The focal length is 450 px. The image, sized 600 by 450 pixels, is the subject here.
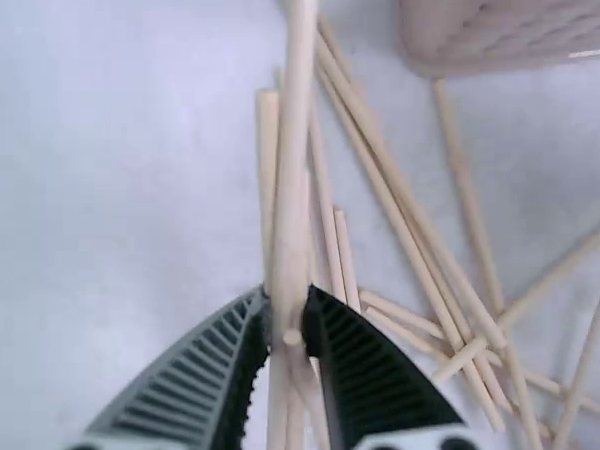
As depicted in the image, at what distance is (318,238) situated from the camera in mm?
207

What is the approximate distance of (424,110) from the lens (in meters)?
0.20

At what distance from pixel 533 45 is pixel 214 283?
0.551 feet

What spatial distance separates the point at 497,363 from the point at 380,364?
134mm

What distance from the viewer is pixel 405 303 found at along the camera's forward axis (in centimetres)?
20.7

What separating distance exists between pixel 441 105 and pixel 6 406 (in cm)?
26.8

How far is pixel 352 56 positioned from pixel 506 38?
2.69 inches

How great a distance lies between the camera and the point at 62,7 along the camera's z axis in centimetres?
20.5

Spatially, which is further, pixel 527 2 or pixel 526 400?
pixel 526 400

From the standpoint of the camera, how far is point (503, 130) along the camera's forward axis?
7.75 inches

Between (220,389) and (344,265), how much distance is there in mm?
124

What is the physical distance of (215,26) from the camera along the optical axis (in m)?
0.20

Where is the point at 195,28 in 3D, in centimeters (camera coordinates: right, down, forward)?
(-4.7, -8.8, 20.2)

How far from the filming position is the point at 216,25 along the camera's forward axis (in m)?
0.20

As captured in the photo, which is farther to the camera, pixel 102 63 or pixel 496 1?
pixel 102 63

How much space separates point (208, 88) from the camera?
8.10 inches

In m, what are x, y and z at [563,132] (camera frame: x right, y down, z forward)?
(0.114, -0.040, 0.195)

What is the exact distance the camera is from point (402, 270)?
20.5 cm

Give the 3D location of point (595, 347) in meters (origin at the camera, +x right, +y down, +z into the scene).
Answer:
(0.136, 0.056, 0.208)

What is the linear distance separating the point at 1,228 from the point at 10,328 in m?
0.05

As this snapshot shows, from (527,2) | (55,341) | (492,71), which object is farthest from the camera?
(55,341)

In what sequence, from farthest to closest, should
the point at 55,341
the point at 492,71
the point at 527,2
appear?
the point at 55,341
the point at 492,71
the point at 527,2
